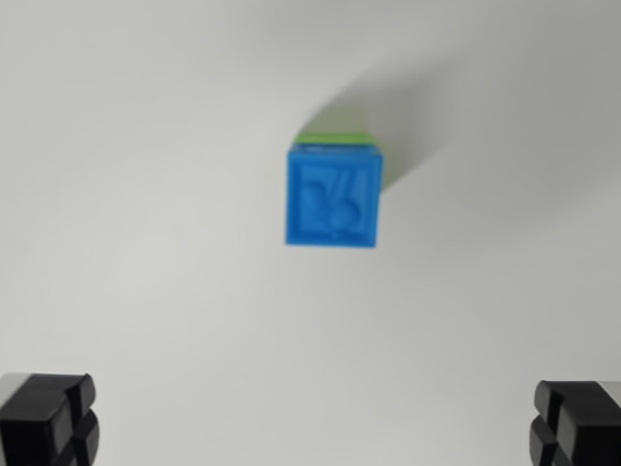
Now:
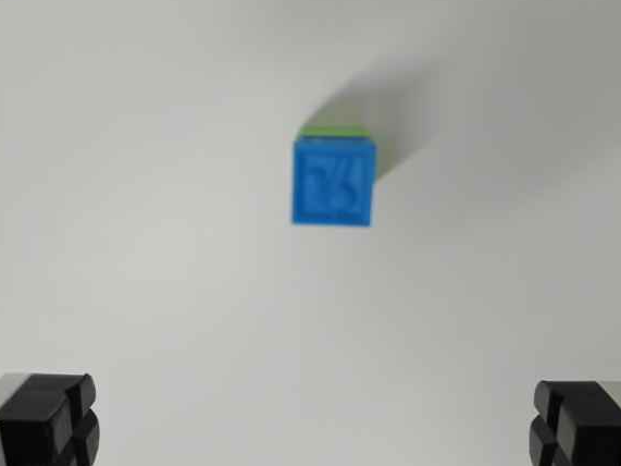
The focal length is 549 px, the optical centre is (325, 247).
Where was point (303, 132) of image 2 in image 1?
[300, 139]
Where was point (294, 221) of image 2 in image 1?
[289, 240]
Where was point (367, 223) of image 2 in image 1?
[371, 244]
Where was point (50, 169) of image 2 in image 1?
[17, 183]
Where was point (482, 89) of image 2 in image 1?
[498, 90]
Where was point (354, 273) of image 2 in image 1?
[356, 295]
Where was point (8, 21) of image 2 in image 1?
out of view
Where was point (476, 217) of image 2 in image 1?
[493, 232]
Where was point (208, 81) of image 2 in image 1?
[192, 83]
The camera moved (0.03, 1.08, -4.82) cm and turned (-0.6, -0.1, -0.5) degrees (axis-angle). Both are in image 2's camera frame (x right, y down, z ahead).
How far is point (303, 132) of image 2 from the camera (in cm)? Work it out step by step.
Same point in image 1: (300, 139)
Lens distortion: small
Without the rotation = (300, 139) rotated by (0.6, 0.1, 0.5) degrees = (302, 133)
Disparity in x = 302 - 303 = -1 px, too small to triangulate
Estimated depth ≈ 42.8 cm
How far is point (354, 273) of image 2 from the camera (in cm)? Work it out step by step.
Same point in image 1: (356, 295)
Lens distortion: small
Without the rotation = (356, 295) rotated by (0.6, 0.1, 0.5) degrees = (357, 289)
Disparity in y = 289 - 273 = 16 px
Pixels from centre = 289 - 247 = 42 px
Depth = (focal length · move down - pixels from centre · move ahead) / disparity = (549 · 1.08 - 42 · (-4.82)) / 16 = (592.92 - (-202.44)) / 16 = 795.36 / 16 = 49.7 cm
